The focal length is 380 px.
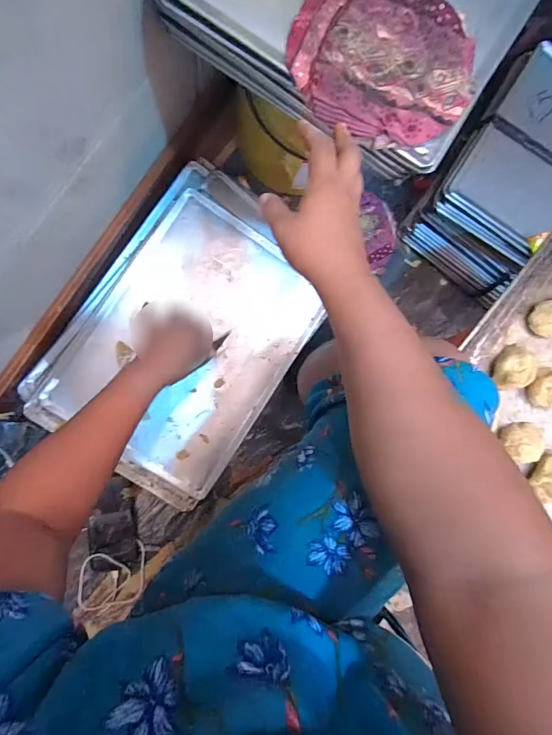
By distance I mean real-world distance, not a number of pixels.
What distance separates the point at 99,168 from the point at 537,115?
762mm

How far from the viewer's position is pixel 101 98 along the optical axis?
0.423 meters

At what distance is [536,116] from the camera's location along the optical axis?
700mm

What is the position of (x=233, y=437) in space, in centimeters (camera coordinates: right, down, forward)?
(-7.9, 12.7, 68.6)

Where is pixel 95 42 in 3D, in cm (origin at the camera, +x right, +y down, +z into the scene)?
(-18.2, -32.6, 36.6)

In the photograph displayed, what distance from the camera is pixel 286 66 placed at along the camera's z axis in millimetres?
353

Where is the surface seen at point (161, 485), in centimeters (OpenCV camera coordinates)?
(-20.2, 20.7, 66.1)

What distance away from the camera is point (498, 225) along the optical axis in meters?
0.673

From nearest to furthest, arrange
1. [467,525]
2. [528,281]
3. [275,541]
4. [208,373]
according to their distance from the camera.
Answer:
1. [467,525]
2. [275,541]
3. [528,281]
4. [208,373]

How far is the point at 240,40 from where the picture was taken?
0.359m

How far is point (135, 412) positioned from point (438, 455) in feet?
1.062

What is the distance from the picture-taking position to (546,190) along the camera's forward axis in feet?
2.227

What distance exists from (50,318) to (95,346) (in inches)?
3.21

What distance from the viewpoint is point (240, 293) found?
689 mm

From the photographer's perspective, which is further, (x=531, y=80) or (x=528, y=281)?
(x=531, y=80)

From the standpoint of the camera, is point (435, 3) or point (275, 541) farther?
point (435, 3)

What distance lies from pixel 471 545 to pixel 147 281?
0.608 m

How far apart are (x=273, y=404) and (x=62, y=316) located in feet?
1.298

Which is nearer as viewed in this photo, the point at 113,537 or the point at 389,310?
the point at 389,310

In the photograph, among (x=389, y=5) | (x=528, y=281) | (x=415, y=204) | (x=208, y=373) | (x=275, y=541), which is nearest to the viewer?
(x=275, y=541)

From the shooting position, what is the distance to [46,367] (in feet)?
2.069

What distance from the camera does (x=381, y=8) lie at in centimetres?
36.1

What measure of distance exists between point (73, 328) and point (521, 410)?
0.684m
